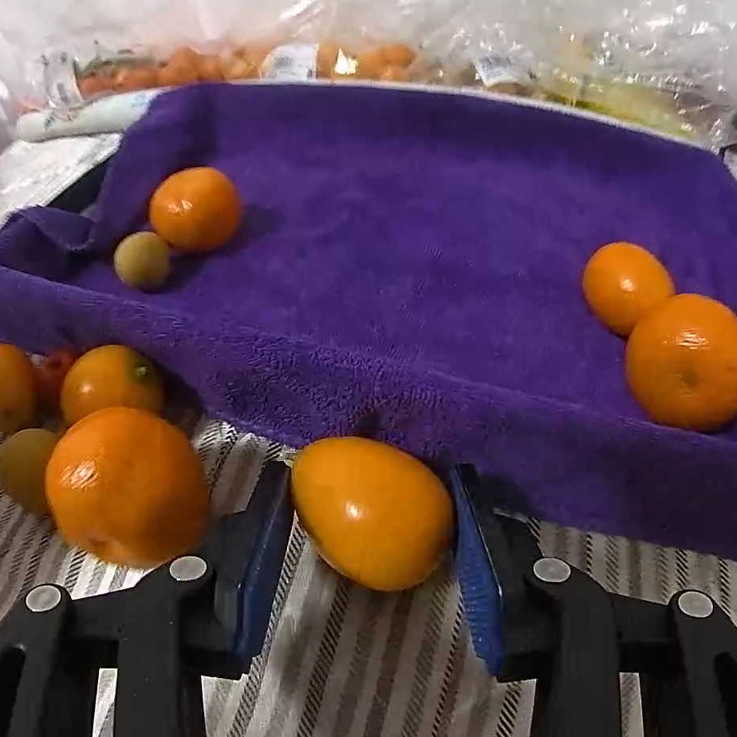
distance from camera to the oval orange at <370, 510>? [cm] approx. 9.9 cm
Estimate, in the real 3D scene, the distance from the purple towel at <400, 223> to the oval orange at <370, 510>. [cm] approx. 14.8 cm
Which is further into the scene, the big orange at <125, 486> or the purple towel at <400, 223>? the purple towel
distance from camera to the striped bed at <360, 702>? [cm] approx. 9.6 cm
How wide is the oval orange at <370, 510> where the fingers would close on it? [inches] approx. 1.5 in
